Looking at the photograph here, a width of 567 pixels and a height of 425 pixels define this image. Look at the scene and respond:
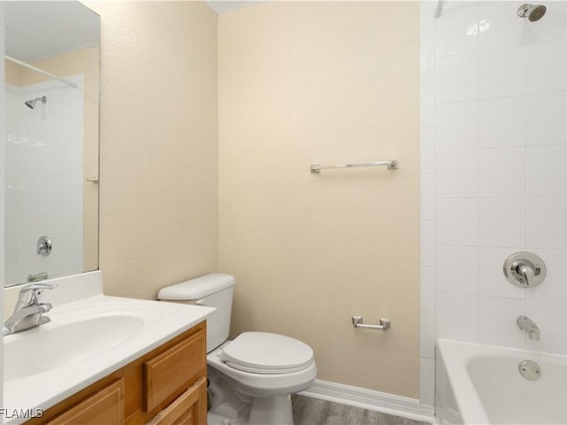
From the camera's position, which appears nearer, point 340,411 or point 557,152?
point 557,152

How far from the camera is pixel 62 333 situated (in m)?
0.96

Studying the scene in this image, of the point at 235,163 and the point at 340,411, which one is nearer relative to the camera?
the point at 340,411

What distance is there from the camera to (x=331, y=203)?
1.78m

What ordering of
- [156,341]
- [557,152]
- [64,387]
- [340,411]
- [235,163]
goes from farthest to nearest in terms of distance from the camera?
[235,163] → [340,411] → [557,152] → [156,341] → [64,387]

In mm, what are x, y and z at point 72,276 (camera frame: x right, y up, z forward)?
(-792, -239, 1148)

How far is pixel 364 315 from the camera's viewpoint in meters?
1.71

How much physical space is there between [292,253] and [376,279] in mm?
521

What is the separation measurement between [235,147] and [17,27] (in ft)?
3.80

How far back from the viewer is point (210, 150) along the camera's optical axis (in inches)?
77.0

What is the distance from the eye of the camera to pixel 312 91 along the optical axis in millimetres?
1822

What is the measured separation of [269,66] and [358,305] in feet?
5.20

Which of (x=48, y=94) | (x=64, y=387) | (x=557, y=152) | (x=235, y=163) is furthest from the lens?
(x=235, y=163)

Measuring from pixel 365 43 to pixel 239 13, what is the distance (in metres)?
0.89

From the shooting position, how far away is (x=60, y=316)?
1.02m

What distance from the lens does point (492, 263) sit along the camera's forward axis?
4.86 feet

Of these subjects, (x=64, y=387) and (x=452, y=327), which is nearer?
(x=64, y=387)

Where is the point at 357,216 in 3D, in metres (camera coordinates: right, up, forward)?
(0.43, -0.02, 1.72)

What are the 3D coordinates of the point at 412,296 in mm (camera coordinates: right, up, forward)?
(710, -460, 1620)

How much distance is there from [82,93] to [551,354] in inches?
93.7

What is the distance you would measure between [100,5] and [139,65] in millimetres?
246

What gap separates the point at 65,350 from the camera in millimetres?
959

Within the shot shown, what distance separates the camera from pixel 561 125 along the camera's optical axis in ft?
4.46
